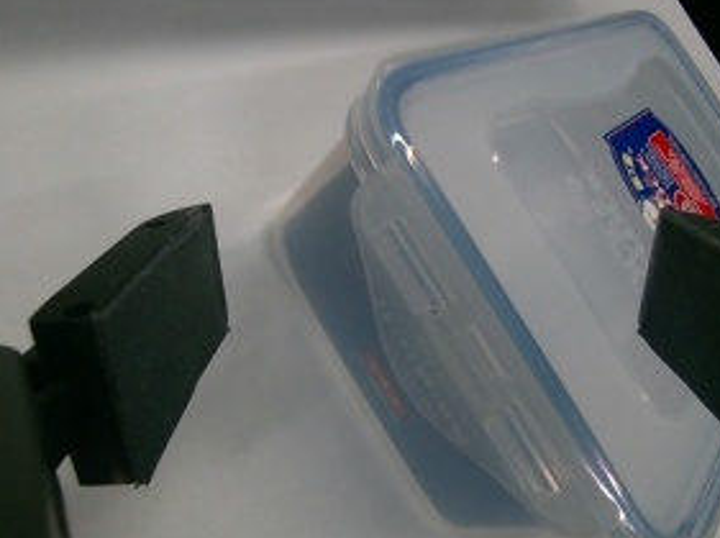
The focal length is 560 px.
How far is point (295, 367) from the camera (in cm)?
15.2
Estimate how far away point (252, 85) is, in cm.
18.4
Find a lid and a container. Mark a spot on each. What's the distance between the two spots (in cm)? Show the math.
Lid: pixel (557, 131), depth: about 14.3 cm
Container: pixel (467, 226), depth: about 11.1 cm
Offset across the image: about 3.8 cm
Depth offset = 14.3 - 11.1 = 3.2 cm
Straight-line distance = sqrt(offset across the image^2 + depth offset^2) = sqrt(3.8^2 + 3.2^2) = 5.0 cm
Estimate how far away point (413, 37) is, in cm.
25.2
